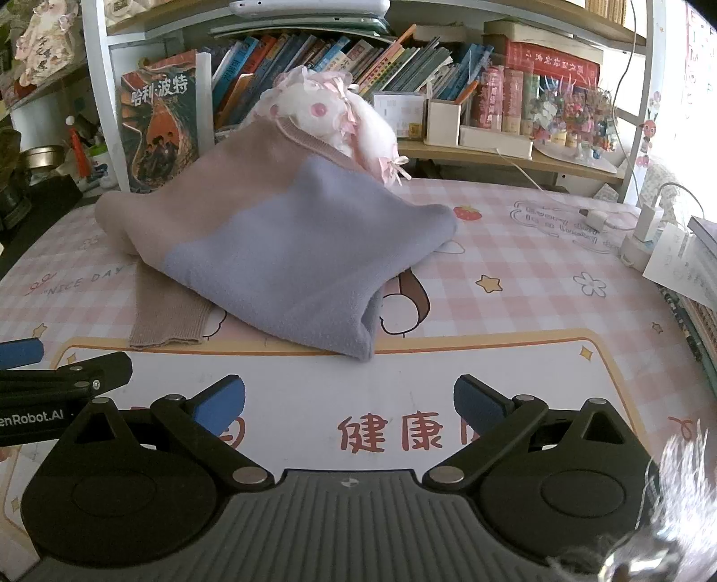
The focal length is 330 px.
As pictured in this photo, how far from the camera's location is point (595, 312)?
0.258m

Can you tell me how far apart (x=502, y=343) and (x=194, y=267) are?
259 mm

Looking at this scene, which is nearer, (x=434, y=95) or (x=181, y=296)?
(x=181, y=296)

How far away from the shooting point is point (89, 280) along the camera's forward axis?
1.071ft

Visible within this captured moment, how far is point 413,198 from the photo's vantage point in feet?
1.387

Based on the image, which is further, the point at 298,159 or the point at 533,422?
the point at 298,159

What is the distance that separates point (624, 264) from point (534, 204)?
162 millimetres

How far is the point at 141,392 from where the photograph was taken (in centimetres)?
21.4

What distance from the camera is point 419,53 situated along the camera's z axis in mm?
425

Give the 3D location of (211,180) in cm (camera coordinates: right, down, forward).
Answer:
(-16.9, -14.9, 37.9)

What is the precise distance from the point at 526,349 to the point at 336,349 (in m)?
0.149

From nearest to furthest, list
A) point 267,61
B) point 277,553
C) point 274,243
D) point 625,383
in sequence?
point 277,553 → point 625,383 → point 274,243 → point 267,61

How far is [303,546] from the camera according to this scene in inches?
1.55

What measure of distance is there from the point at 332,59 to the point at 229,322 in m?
0.443

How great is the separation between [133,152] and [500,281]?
0.574 m

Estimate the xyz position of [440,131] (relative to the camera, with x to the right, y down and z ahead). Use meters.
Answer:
(0.149, -0.264, 0.469)

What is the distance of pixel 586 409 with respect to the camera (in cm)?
6.9

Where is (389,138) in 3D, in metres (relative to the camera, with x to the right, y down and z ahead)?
(0.058, -0.215, 0.410)

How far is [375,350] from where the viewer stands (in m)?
0.243

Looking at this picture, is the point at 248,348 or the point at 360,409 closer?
the point at 360,409

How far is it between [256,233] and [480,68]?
45.0cm

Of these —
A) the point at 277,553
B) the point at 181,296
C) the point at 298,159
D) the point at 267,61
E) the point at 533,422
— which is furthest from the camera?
the point at 267,61

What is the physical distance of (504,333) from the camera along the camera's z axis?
9.74 inches
